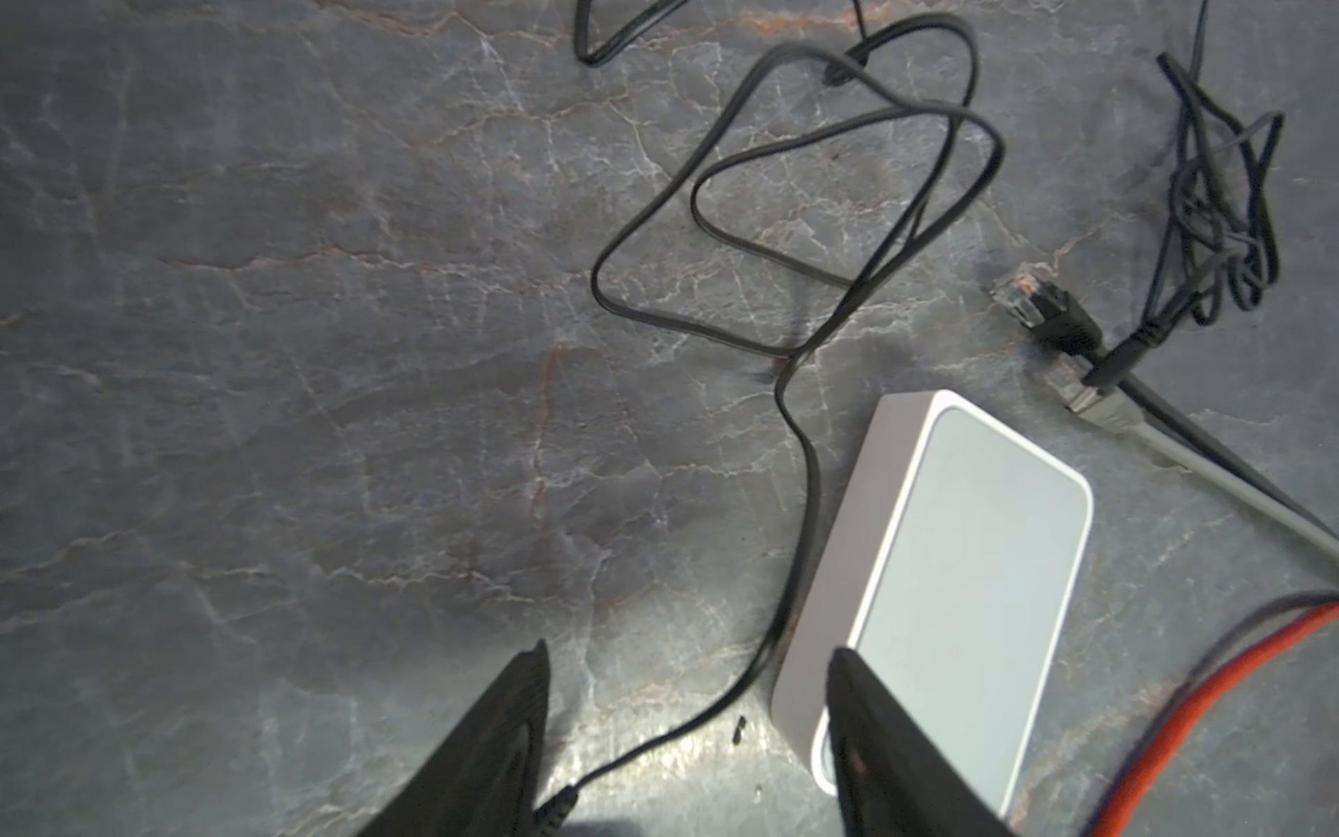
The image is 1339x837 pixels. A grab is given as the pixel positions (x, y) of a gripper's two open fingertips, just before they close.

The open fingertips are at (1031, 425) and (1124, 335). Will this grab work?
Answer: Yes

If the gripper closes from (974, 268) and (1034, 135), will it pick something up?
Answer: No

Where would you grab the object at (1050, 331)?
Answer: [[1034, 428], [1091, 289]]

